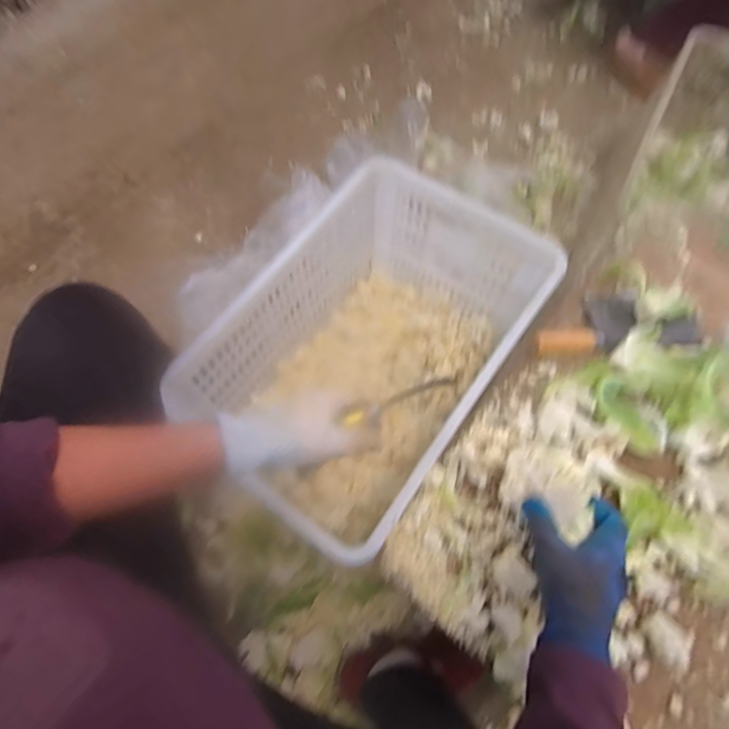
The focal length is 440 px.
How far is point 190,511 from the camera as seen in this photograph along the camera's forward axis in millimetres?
756

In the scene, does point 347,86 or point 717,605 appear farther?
point 347,86

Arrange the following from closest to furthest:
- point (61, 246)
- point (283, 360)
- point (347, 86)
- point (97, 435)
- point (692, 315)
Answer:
point (97, 435)
point (692, 315)
point (283, 360)
point (61, 246)
point (347, 86)

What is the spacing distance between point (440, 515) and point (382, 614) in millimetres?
302

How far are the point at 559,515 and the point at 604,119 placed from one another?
122.7cm

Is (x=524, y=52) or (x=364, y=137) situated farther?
(x=524, y=52)

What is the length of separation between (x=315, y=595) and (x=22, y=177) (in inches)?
45.26

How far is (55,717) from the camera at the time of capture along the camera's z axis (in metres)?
0.195

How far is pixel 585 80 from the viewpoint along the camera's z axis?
1309 mm

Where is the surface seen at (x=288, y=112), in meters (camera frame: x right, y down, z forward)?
(-0.210, -0.681, 1.225)

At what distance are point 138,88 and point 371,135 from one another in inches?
25.09

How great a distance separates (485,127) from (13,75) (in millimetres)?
1262

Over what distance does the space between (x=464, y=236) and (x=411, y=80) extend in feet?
2.478

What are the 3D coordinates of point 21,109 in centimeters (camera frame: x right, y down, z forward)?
(-88.4, -65.3, 113.3)

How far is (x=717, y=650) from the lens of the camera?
0.501 m

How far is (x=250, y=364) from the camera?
750 millimetres

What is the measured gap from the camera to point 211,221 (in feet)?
3.473

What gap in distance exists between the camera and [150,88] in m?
1.194

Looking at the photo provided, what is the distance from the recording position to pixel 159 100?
118.7 centimetres

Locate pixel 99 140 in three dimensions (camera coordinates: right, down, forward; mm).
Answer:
(-676, -565, 1123)

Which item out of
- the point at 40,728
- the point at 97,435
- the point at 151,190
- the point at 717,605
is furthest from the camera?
the point at 151,190

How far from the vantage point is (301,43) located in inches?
50.29

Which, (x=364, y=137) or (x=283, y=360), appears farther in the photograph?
(x=364, y=137)
